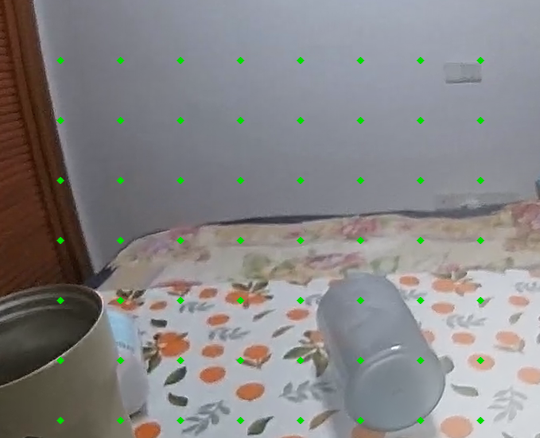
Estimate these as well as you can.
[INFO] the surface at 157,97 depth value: 2.3 m
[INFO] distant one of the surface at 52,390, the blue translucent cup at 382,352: the blue translucent cup at 382,352
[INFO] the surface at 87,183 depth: 2.5 m
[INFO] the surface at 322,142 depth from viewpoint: 2.3 m
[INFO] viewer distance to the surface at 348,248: 1.3 m
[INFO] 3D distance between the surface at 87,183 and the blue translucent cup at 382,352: 2.5 m
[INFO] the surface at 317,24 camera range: 2.1 m
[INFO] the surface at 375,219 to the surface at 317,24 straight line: 1.1 m
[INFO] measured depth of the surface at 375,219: 1.5 m
